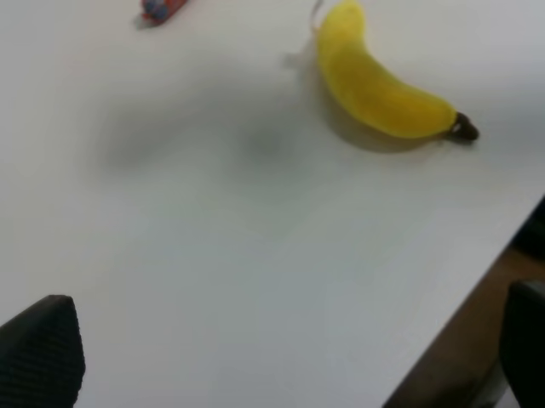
**Is the spot at (184, 313) more remote from the camera than the spot at (77, 375)?
a. No
b. Yes**
b.

**Is the spot at (294, 382) more remote from the camera than the spot at (92, 140)?
a. No
b. Yes**
a.

**If you stretched a string from the spot at (498, 261) straight to the spot at (320, 239), how long would it be?
a. 6 centimeters
b. 26 centimeters
c. 10 centimeters
d. 16 centimeters**
d.

